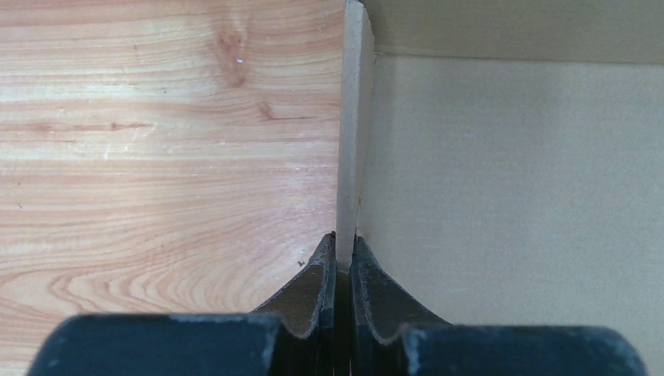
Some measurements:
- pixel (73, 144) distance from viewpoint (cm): 19.4
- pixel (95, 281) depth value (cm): 19.9
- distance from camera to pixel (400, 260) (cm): 17.3
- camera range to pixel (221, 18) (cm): 18.1
